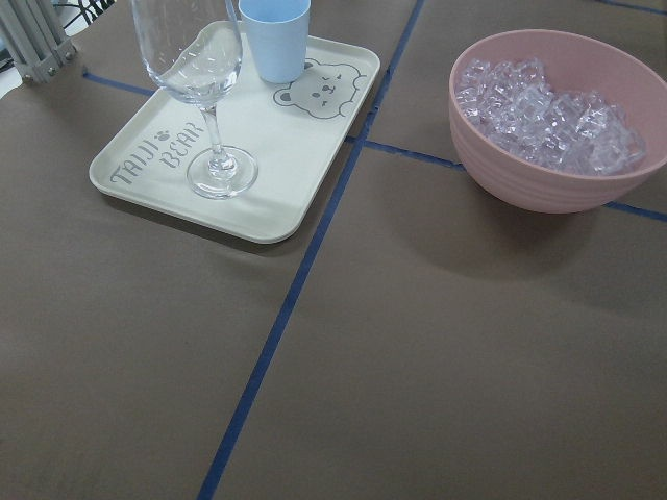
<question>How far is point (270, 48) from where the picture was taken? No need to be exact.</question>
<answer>529 mm</answer>
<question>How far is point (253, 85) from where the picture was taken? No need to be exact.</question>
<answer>568 mm</answer>
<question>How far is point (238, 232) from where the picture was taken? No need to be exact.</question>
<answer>438 mm</answer>
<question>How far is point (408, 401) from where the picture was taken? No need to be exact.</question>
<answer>366 mm</answer>
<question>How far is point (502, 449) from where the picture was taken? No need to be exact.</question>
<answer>348 mm</answer>
